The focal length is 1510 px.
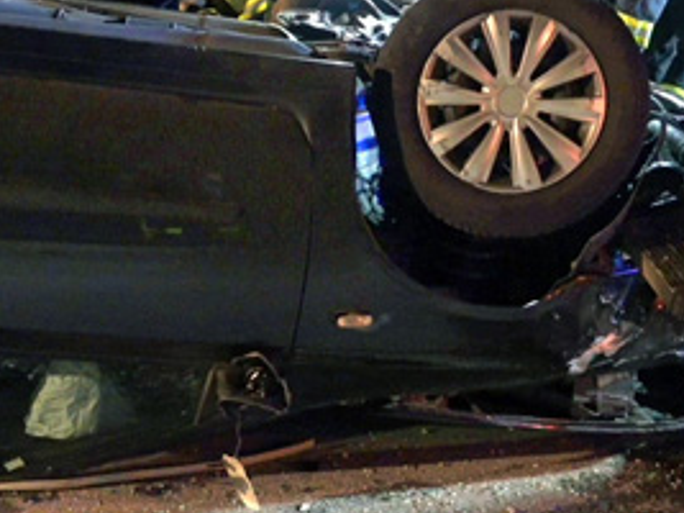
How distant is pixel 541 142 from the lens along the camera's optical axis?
349 cm

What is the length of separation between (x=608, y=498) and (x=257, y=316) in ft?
3.83

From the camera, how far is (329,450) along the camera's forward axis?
161 inches

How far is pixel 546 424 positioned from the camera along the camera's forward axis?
3.86 metres

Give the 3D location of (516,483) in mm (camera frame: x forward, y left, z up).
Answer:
(4054, -442, -582)

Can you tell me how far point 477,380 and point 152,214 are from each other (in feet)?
2.99

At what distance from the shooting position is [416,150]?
346 centimetres

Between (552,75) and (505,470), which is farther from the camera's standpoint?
(505,470)

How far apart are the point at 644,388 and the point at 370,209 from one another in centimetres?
112

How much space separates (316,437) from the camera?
3733mm

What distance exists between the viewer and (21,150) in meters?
3.10

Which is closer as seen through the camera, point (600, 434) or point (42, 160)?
point (42, 160)

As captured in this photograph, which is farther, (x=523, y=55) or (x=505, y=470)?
(x=505, y=470)

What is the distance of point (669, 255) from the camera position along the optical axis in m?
3.72

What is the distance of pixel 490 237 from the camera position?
3518mm

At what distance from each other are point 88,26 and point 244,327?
2.51ft

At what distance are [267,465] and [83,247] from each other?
1.04 metres

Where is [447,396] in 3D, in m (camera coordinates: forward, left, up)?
(3.67, -0.24, -0.33)

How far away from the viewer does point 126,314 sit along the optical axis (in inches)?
127

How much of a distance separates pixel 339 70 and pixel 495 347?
2.51 feet

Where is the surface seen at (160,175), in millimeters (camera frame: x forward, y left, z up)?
(3201, 387, 171)
